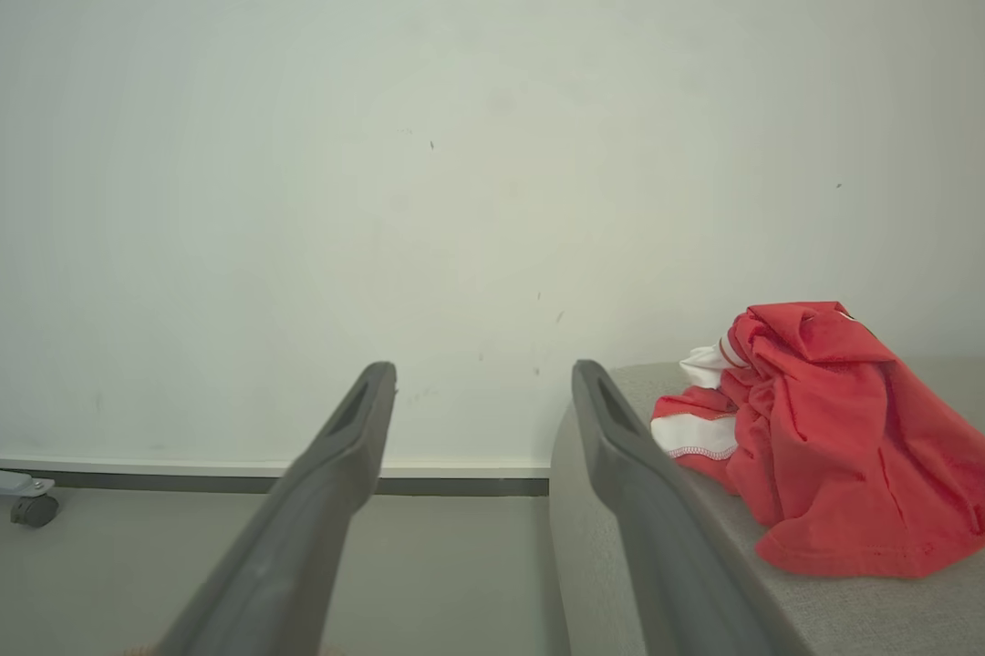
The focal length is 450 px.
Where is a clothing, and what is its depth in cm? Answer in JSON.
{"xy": [836, 446], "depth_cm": 24.7}
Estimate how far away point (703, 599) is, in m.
0.059
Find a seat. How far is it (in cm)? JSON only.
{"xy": [917, 600], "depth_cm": 23.9}
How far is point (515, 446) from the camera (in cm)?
77.9
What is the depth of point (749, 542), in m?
0.294
